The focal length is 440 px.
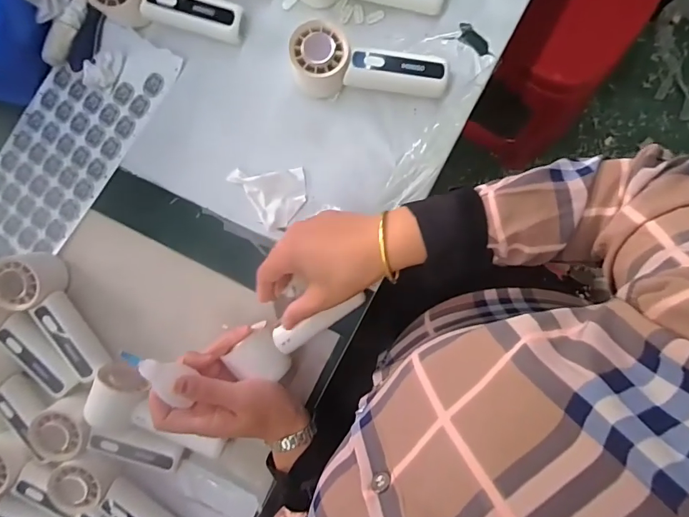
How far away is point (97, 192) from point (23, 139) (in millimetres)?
109

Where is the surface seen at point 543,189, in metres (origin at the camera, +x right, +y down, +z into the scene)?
(0.148, -0.051, 0.325)

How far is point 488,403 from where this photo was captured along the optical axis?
23.6cm

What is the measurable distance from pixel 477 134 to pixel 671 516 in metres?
0.95

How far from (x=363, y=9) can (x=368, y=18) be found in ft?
0.04

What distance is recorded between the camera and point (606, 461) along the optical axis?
0.18m

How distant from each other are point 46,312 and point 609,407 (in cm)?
53.3

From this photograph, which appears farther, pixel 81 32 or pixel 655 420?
pixel 81 32

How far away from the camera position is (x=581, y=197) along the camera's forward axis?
12.52 inches

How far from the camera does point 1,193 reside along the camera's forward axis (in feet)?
1.75

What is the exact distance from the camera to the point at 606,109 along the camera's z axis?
1095 mm

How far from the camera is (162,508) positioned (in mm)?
516

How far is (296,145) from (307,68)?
0.277ft

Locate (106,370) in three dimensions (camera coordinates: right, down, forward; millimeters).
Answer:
(-260, 122, 491)

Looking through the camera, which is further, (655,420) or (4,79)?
(4,79)

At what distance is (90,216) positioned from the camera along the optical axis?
1.690 ft

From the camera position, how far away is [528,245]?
1.110 feet

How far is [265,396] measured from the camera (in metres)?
0.41

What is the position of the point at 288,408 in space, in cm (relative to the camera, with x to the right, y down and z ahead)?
(-5.4, 14.4, 42.9)

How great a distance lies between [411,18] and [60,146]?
41.8 cm
